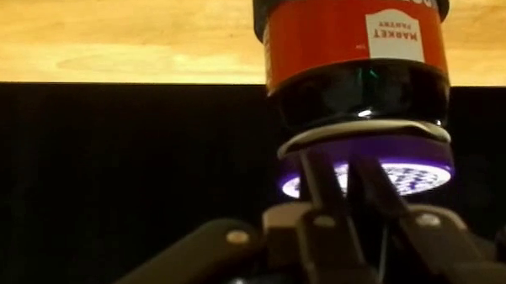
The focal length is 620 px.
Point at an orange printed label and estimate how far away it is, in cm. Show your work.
Pixel: (351, 17)
Opposite edges: (264, 37), (440, 21)
Size in pixels = √((440 - 264)² + (37 - 21)²) = 177 px
True size ≈ 6.5 cm
Depth = focal length · true size / size in pixels = 620 · 6.5 / 177 = 22.8 cm
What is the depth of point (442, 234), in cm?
12.3
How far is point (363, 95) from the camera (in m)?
0.211
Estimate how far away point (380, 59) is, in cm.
21.2
